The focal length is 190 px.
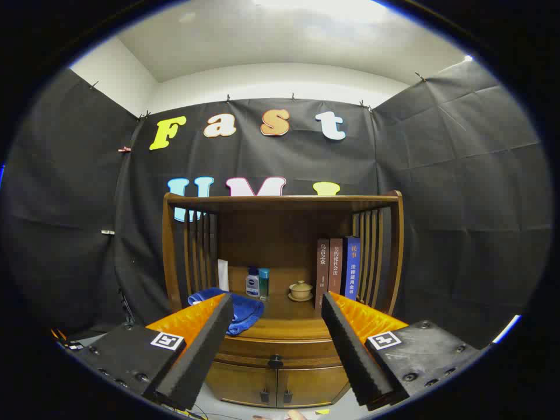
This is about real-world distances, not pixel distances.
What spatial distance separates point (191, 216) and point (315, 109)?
126.9cm

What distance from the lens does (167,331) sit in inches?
2.71

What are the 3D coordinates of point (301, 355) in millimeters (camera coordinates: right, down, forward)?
(55, 411, 334)

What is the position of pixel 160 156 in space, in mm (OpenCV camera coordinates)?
(-852, -450, 1128)

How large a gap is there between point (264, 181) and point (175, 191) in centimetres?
58.8

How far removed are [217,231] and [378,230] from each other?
0.58m

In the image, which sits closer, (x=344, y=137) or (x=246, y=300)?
(x=246, y=300)

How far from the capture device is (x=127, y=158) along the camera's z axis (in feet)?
3.45

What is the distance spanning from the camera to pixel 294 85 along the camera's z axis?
133.5 cm

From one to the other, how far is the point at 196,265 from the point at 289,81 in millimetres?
1776

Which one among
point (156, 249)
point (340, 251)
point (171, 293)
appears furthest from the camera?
point (156, 249)

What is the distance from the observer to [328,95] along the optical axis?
1.30 m

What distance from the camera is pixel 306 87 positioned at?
1.33 meters

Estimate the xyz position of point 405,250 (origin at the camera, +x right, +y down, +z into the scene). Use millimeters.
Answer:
(717, 256, 893)

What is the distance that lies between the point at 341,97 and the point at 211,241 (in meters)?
1.59

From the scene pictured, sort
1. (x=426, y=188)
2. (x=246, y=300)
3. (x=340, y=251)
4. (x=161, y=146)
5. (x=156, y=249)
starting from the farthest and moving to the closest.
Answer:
(x=161, y=146), (x=156, y=249), (x=426, y=188), (x=340, y=251), (x=246, y=300)

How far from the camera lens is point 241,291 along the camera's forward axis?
0.70 metres

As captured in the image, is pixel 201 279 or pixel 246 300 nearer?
pixel 246 300

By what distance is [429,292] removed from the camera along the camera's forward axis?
657 mm

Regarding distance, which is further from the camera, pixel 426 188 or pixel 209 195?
pixel 209 195

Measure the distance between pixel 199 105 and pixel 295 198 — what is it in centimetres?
146.0

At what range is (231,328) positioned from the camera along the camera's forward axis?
0.36 metres

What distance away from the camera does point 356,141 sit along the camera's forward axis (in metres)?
1.19
